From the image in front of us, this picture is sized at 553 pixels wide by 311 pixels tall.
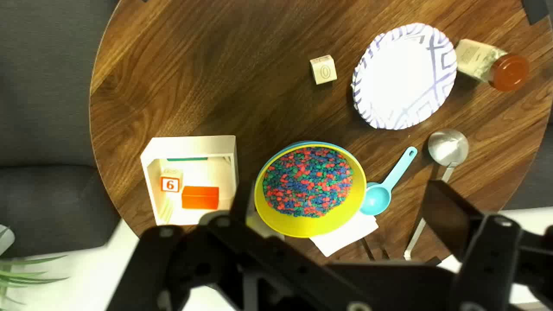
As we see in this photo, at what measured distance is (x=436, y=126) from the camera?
1.754 feet

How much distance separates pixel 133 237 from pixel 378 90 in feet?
3.910

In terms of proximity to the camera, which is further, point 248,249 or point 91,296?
point 91,296

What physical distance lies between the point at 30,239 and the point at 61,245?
0.346 ft

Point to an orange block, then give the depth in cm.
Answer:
[199, 198], 53.4 cm

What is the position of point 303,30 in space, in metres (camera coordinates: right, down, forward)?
(0.036, -0.177, 0.444)

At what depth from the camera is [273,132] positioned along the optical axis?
0.518m

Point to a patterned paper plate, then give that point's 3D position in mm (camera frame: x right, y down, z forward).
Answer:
(401, 82), at (184, -111, 473)

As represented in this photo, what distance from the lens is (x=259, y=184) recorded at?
47.7cm

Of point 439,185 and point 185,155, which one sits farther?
point 185,155

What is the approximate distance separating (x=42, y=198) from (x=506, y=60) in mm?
1381

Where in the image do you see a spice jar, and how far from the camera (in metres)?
(488, 64), 0.406 metres

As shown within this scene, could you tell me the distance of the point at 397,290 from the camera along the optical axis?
8.6cm

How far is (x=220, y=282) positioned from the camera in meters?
0.114

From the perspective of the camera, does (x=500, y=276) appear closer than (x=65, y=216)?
Yes

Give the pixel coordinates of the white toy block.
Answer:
(323, 70)

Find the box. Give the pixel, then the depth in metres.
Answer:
(190, 146), 0.484 metres

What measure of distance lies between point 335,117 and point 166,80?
26.5cm

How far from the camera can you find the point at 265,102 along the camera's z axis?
49.2 centimetres

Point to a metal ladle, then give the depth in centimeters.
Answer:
(448,147), 51.5 centimeters

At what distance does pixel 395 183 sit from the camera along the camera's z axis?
1.914ft

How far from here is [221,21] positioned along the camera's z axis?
43.1 centimetres

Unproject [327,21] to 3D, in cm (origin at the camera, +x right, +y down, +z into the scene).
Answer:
(6.9, -18.8, 44.0)
